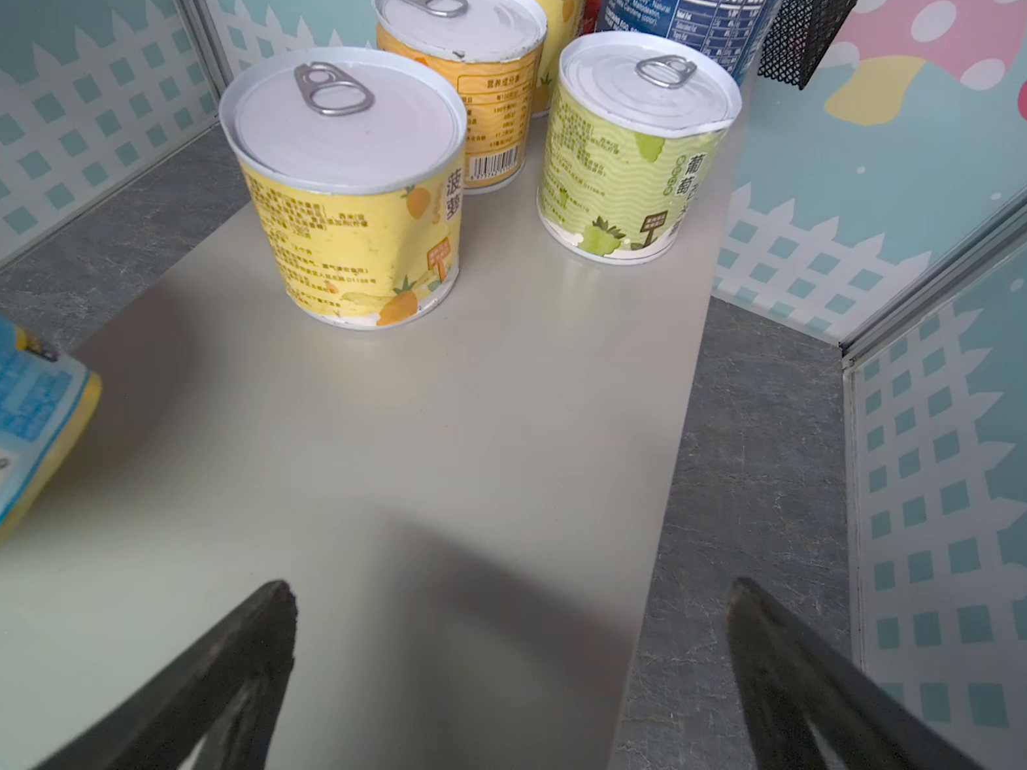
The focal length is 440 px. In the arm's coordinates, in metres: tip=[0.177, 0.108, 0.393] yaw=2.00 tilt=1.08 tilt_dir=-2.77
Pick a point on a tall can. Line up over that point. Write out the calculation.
Tall can: at (344, 123)
Going straight down, the gripper lands at: (490, 631)
Offset right in the image ~ -0.055 m
Offset up in the image ~ 0.127 m
Image right, in the arm's axes = (cos(yaw), sin(yaw)) = (cos(2.00), sin(2.00)) = (-0.416, 0.909)
Image up, in the arm's axes = (-sin(yaw), cos(yaw)) = (-0.909, -0.416)
Move = offset right * image right + offset up * image up = -0.055 * (-0.416, 0.909) + 0.127 * (-0.909, -0.416) = (-0.093, -0.103) m
New position = tip + move = (0.177, 0.108) + (-0.093, -0.103) = (0.084, 0.005) m
Distance to move = sqrt((-0.093)**2 + (-0.103)**2) = 0.139 m
Lined up before moving (within 0.02 m)? 0.139 >= 0.02, so no
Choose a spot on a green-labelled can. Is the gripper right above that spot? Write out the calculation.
Green-labelled can: at (645, 106)
Going straight down, the gripper lands at: (490, 631)
Offset right in the image ~ 0.051 m
Offset up in the image ~ 0.160 m
Image right, in the arm's axes = (cos(yaw), sin(yaw)) = (cos(2.00), sin(2.00)) = (-0.416, 0.909)
Image up, in the arm's axes = (-sin(yaw), cos(yaw)) = (-0.909, -0.416)
Move = offset right * image right + offset up * image up = 0.051 * (-0.416, 0.909) + 0.160 * (-0.909, -0.416) = (-0.167, -0.020) m
New position = tip + move = (0.177, 0.108) + (-0.167, -0.020) = (0.010, 0.088) m
Distance to move = sqrt((-0.167)**2 + (-0.020)**2) = 0.168 m
Lined up (within 0.02 m)? 0.168 >= 0.02, so no
